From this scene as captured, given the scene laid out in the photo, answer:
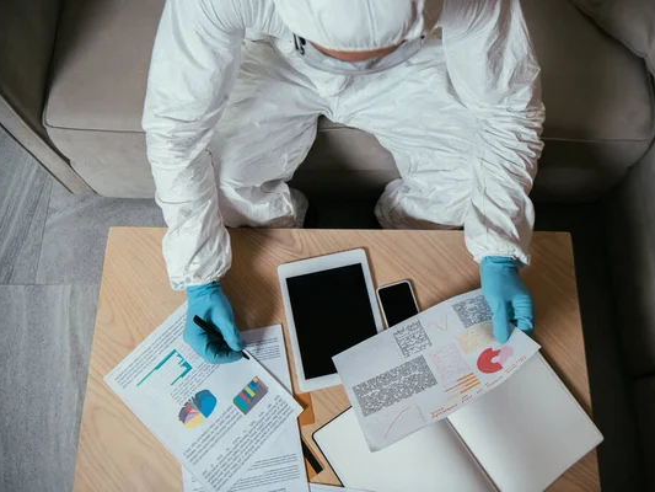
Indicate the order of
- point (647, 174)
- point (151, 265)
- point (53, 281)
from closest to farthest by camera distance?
point (151, 265) → point (647, 174) → point (53, 281)

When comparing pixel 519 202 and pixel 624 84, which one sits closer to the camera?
pixel 519 202

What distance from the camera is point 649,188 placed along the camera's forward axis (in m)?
1.03

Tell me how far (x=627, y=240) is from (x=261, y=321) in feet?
2.88

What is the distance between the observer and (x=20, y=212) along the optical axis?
129cm

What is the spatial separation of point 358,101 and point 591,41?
0.51 meters

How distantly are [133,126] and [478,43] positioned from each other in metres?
0.64

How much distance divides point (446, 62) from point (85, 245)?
0.97 m

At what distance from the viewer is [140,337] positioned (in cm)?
80

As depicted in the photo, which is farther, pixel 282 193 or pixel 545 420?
pixel 282 193

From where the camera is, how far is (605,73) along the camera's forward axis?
0.97 metres

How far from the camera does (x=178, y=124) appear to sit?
73 cm

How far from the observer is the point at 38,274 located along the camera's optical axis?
1241 mm

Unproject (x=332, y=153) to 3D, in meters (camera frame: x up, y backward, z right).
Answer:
(0.20, -1.05, 0.01)

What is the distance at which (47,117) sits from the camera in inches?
37.9

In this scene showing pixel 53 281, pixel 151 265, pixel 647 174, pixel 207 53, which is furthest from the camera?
pixel 53 281

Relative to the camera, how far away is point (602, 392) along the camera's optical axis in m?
1.13

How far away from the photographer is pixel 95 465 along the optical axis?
2.43ft

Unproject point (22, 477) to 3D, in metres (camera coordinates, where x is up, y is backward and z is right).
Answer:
(-0.51, -1.11, -0.67)

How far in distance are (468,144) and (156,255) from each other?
1.92 ft

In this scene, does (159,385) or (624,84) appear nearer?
(159,385)

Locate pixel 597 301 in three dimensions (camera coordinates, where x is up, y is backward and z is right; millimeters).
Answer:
(-139, -1204, 670)

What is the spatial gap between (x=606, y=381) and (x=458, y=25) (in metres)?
0.91
